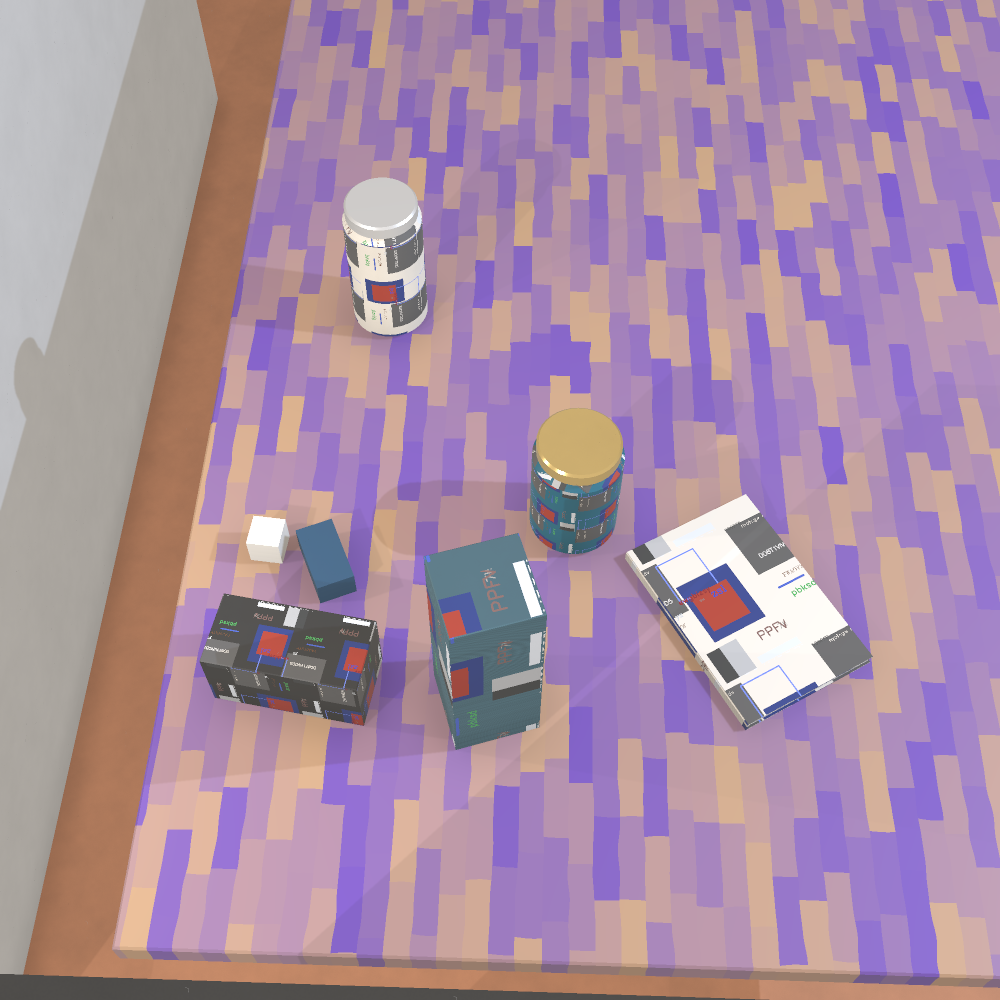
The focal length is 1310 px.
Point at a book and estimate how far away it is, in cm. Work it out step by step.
Location: (747, 610)
Edge pixels: (689, 522), (809, 694)
Apparent size = sqrt((809 - 689)**2 + (694 - 522)**2) = 210 px
Real size ~ 18.9 cm
Distance = focal length * real size / apparent size = 1310 * 18.9 / 210 = 117.9 cm
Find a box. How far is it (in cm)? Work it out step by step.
Location: (292, 659)
Edge pixels: (206, 642), (377, 674)
Apparent size = sqrt((377 - 206)**2 + (674 - 642)**2) = 174 px
Real size ~ 14.0 cm
Distance = focal length * real size / apparent size = 1310 * 14.0 / 174 = 105.4 cm
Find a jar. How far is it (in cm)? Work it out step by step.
Location: (576, 480)
Edge pixels: (531, 479), (621, 482)
Apparent size = sqrt((621 - 531)**2 + (482 - 479)**2) = 90 px
Real size ~ 7.6 cm
Distance = focal length * real size / apparent size = 1310 * 7.6 / 90 = 110.6 cm
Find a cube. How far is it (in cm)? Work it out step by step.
Location: (267, 539)
Edge pixels: (265, 561), (270, 518)
Apparent size = sqrt((270 - 265)**2 + (561 - 518)**2) = 43 px
Real size ~ 3.9 cm
Distance = focal length * real size / apparent size = 1310 * 3.9 / 43 = 118.8 cm
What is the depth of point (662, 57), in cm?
155.7
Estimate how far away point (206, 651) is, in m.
1.050
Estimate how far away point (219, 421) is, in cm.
126.2
